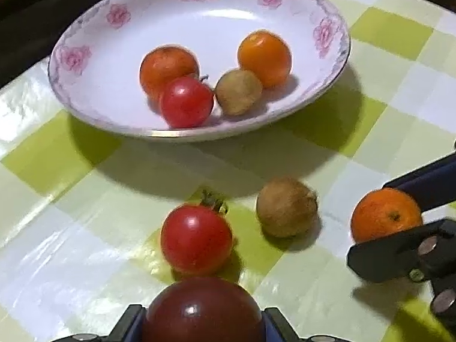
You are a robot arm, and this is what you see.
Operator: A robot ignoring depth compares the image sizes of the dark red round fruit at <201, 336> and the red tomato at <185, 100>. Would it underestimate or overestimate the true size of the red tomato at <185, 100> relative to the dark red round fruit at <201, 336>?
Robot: underestimate
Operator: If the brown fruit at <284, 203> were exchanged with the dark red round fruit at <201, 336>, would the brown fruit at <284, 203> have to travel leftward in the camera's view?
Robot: yes
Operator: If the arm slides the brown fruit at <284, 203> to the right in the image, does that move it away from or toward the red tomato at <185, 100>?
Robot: away from
